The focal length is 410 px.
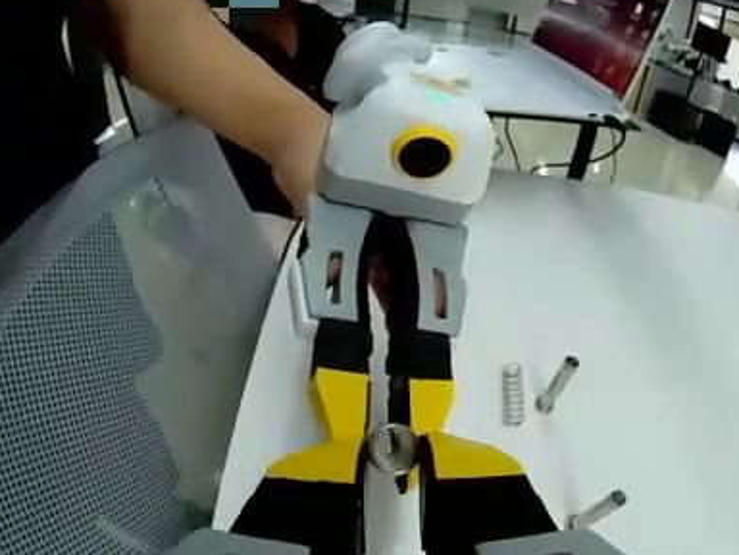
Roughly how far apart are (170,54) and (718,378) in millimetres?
562

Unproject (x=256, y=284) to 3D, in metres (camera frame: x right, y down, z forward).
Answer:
(-0.105, 0.007, 0.370)

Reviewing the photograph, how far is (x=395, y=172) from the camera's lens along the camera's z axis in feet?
0.55

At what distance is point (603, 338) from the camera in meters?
0.34

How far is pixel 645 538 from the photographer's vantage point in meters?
0.19

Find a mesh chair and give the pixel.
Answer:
(56,382)

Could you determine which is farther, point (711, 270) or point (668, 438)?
point (711, 270)

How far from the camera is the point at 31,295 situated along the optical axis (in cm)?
17.2

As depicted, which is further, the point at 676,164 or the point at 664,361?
the point at 676,164

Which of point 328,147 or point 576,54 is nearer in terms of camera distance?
point 328,147

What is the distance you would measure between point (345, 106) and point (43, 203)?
0.19 meters

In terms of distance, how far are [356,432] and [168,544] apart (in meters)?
0.18

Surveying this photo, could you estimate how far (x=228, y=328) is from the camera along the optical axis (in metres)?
0.32

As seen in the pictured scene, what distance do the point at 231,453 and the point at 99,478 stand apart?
9.5cm

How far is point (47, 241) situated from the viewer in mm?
185

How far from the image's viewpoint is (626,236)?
48.4 cm

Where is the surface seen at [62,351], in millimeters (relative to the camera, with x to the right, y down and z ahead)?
(-178, 45, 185)

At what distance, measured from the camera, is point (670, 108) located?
3.68 meters
